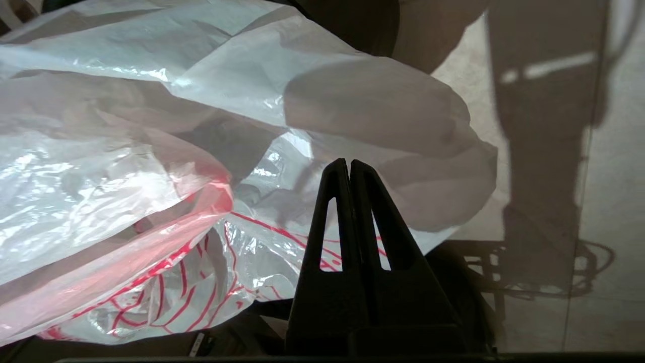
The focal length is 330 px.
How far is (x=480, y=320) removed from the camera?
2.343 ft

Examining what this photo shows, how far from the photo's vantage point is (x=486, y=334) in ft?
2.64

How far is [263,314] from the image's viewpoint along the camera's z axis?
20.29 inches
